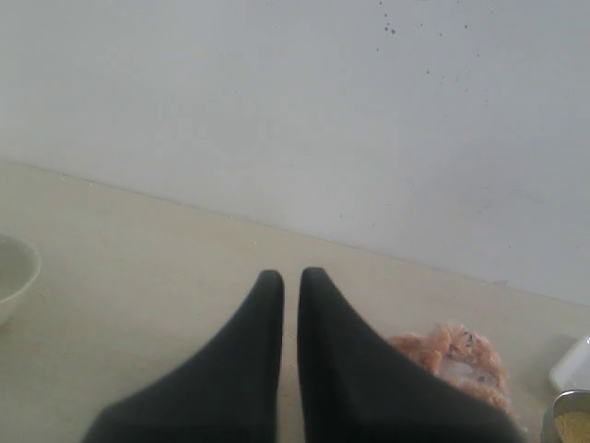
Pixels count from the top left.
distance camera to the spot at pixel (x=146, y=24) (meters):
0.604
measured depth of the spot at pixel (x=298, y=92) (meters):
0.631
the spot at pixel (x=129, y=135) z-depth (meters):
0.666
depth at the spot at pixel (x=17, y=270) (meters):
0.422
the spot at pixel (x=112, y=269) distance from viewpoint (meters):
0.511
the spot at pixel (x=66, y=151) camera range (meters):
0.681
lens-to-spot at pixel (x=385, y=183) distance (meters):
0.678
